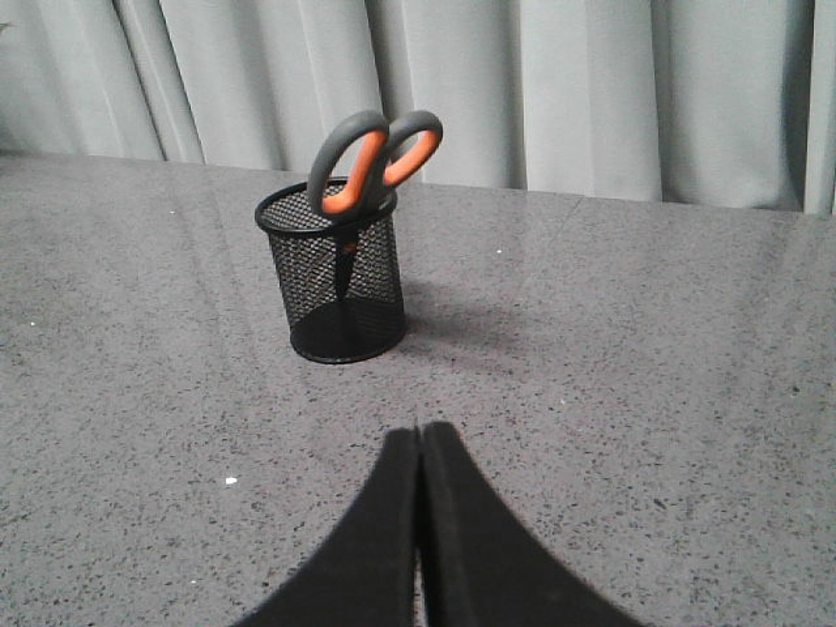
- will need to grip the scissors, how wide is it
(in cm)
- The span of the scissors from edge to edge is 7.6 cm.
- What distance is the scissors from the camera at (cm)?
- The scissors appears at a camera distance of 34.4 cm.
